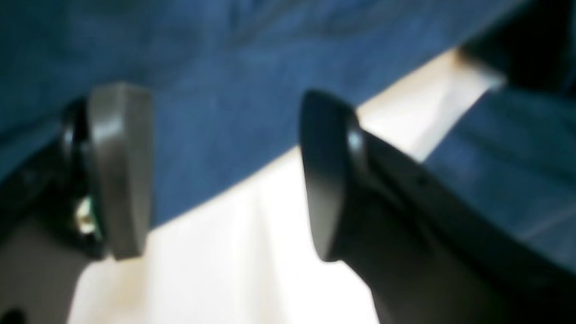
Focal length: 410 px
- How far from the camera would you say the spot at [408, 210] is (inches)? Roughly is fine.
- 3 inches.
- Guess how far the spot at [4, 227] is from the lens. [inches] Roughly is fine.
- The depth is 2 inches.
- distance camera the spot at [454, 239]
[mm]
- About 66 millimeters.
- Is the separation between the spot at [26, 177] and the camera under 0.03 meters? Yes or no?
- No.
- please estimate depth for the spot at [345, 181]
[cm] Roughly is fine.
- That's 9 centimeters.
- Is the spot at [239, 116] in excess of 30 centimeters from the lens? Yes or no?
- No.
